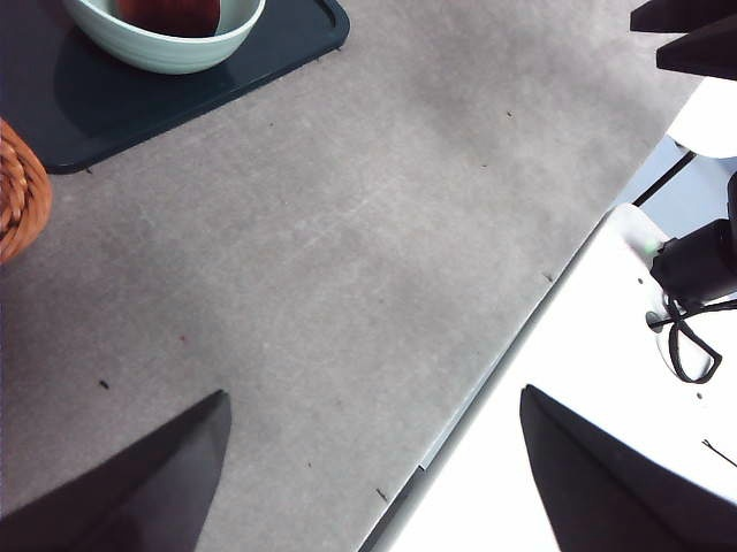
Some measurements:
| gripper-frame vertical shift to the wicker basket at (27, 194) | up 26mm |
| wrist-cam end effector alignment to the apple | left 120mm and up 106mm |
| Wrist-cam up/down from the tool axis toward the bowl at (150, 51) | up |
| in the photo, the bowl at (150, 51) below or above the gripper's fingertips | above |
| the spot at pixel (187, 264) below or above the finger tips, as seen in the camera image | above |
